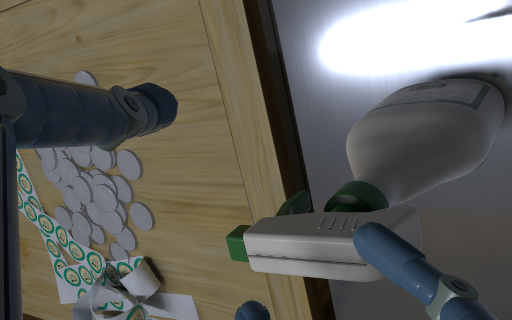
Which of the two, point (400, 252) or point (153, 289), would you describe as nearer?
point (400, 252)

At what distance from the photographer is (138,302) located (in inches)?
31.92

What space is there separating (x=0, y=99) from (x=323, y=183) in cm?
47.7

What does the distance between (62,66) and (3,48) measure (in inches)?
6.46

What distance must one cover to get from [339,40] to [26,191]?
2.632 feet

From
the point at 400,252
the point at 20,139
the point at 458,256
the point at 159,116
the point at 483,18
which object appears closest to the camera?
the point at 20,139

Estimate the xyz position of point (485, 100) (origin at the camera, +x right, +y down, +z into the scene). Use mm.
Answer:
(178, -46, 357)

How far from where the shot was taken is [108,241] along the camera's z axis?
0.885 metres

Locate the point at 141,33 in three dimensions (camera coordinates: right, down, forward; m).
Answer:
(-0.159, -0.176, 0.642)

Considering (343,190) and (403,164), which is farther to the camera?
(403,164)

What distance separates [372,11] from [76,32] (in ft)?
1.585

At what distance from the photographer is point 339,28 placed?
455 mm

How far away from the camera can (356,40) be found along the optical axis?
0.451 meters

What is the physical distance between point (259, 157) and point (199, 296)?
0.317 m

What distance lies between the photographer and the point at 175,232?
0.763 meters

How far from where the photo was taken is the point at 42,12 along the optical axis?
2.432ft

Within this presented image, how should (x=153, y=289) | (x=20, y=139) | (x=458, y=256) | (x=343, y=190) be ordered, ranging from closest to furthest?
(x=20, y=139) → (x=343, y=190) → (x=458, y=256) → (x=153, y=289)

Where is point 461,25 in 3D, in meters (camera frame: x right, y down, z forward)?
(0.177, -0.116, 0.396)

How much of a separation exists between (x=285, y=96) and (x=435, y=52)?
1.028m

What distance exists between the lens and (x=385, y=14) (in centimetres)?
42.7

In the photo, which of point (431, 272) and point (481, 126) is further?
point (481, 126)

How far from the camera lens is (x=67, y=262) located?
3.300 ft

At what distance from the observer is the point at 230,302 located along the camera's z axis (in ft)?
2.466
